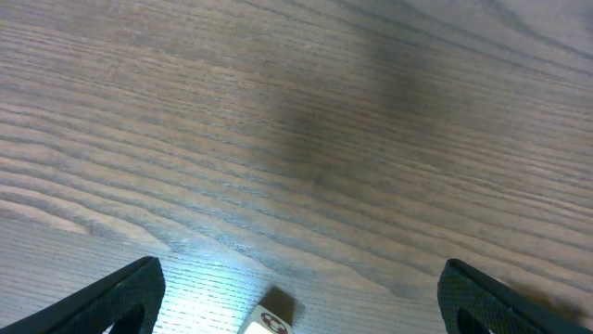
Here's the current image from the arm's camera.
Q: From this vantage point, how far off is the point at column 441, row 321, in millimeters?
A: 217
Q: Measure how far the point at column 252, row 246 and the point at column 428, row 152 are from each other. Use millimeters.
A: 151
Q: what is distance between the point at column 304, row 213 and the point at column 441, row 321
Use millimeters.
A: 127
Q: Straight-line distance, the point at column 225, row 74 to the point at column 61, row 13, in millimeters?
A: 140
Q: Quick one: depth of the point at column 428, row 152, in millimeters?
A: 232
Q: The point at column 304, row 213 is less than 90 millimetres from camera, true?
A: No.
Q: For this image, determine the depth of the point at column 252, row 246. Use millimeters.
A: 219
